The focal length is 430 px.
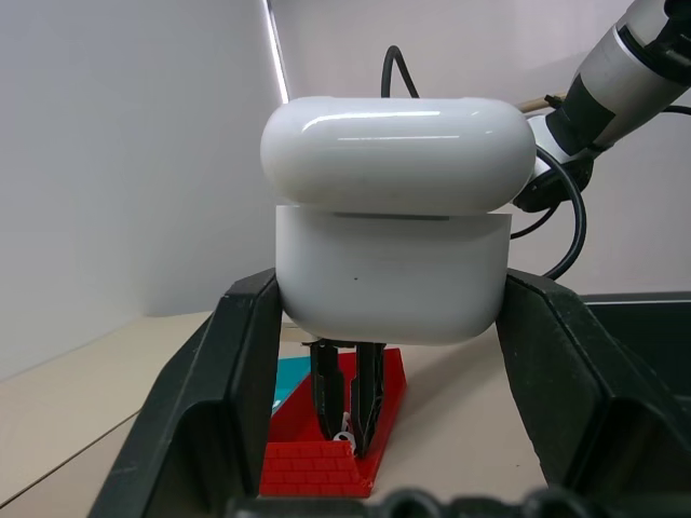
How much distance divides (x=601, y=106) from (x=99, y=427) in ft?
1.663

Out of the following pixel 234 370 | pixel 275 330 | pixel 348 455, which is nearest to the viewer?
pixel 234 370

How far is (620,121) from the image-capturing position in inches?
11.86

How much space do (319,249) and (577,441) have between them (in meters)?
0.054

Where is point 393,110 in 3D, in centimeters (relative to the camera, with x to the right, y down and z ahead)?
(0.8, -2.5, 7.0)

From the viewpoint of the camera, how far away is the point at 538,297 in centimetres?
7.6

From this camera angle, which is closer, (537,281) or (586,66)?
(537,281)

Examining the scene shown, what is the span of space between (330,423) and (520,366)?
8.62 inches

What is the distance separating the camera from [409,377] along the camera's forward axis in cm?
36.9

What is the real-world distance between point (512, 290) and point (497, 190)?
0.024 m

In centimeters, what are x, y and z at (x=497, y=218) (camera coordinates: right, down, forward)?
(2.9, -0.8, 8.2)

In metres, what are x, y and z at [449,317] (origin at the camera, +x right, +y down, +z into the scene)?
(0.021, 0.011, 0.086)

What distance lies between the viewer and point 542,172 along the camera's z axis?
1.124 ft

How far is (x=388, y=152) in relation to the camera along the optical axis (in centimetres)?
7.1

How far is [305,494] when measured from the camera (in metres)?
0.247

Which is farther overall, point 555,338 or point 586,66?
point 586,66

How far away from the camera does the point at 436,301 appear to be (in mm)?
85

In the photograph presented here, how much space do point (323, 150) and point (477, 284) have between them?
4.0 cm

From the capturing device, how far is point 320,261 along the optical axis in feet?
0.282

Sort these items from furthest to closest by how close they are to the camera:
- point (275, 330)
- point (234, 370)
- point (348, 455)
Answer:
point (348, 455) > point (275, 330) > point (234, 370)

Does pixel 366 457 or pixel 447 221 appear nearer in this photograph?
pixel 447 221

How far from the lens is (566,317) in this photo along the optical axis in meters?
0.069
